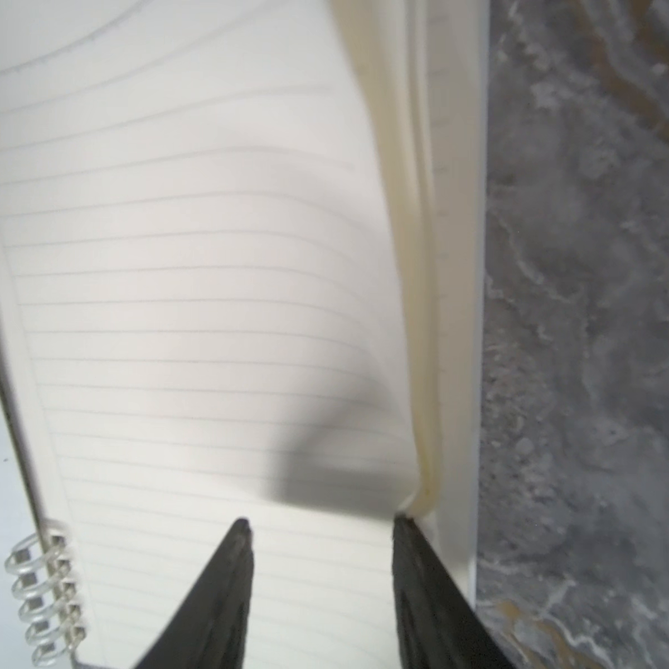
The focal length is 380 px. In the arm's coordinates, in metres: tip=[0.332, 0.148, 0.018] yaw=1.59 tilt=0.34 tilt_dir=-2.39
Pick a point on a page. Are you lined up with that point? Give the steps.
Page: at (188, 245)
Where the gripper would land: (337, 513)
Gap right in the image: about -0.035 m
Gap up in the image: about 0.069 m
Image right, in the arm's axes = (cos(yaw), sin(yaw)) = (cos(1.59), sin(1.59)) = (-0.019, 1.000)
Image up, in the arm's axes = (-sin(yaw), cos(yaw)) = (-1.000, -0.019)
Move = gap right * image right + gap up * image up = -0.035 * (-0.019, 1.000) + 0.069 * (-1.000, -0.019) = (-0.068, -0.036) m
Goal = tip + move = (0.332, 0.148) + (-0.068, -0.036) = (0.264, 0.112) m
Length of the move = sqrt((-0.068)^2 + (-0.036)^2) = 0.077 m
Lined up (within 0.02 m)? 0.077 >= 0.02, so no
